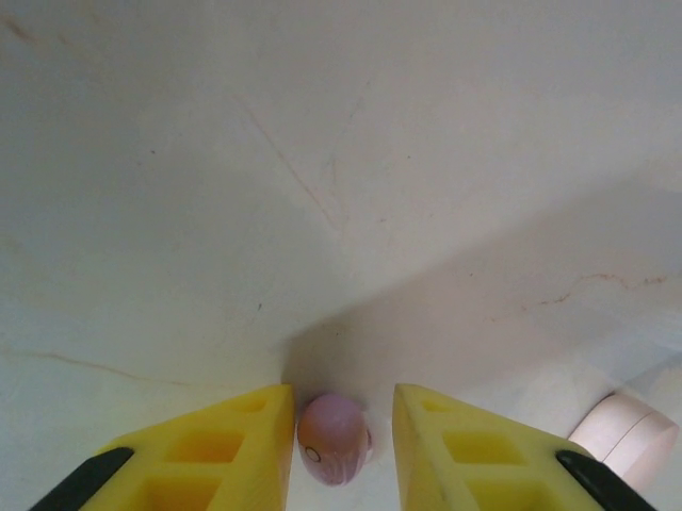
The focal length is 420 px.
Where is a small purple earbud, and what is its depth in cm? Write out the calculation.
Location: (333, 437)
Opposite edges: (322, 394), (347, 482)
Span in pixels = √((347 − 322)² + (482 − 394)²) = 91 px
True span ≈ 1.9 cm
Depth = focal length × true span / span in pixels = 420 × 1.9 / 91 = 8.8 cm
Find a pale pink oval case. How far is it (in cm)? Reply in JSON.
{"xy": [628, 437], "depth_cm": 17.3}
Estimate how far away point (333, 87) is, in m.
0.068
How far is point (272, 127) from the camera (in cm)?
6.6
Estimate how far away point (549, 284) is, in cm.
12.6
